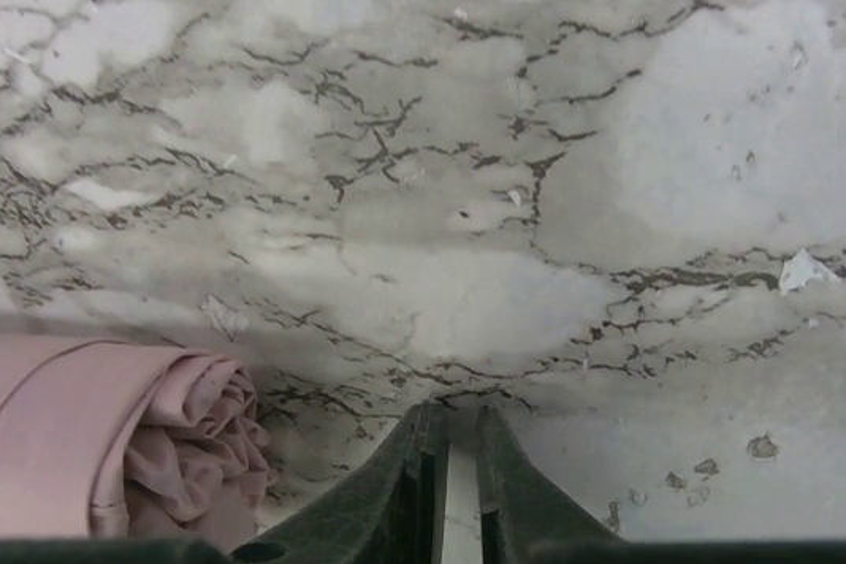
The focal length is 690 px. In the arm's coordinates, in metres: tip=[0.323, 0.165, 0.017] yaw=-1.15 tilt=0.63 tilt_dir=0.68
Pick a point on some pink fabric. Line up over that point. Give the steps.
Pink fabric: pixel (19, 436)
Spot straight below the gripper: (463, 414)
Offset right in the image ≈ -0.066 m
Offset up in the image ≈ 0.011 m (as if seen from straight overhead; perspective puts the point's pixel below the landing spot)
Image right, in the arm's axes = (cos(yaw), sin(yaw)) = (cos(-1.15), sin(-1.15)) = (0.408, -0.913)
Image up, in the arm's axes = (-sin(yaw), cos(yaw)) = (0.913, 0.408)
Move = offset right × image right + offset up × image up = -0.066 × (0.408, -0.913) + 0.011 × (0.913, 0.408) = (-0.017, 0.065) m
New position = tip + move = (0.323, 0.165) + (-0.017, 0.065) = (0.306, 0.230) m
Distance to move = √((-0.017)² + 0.065²) = 0.067 m
Lined up before moving (within 0.02 m)? 0.067 ≥ 0.02, so no
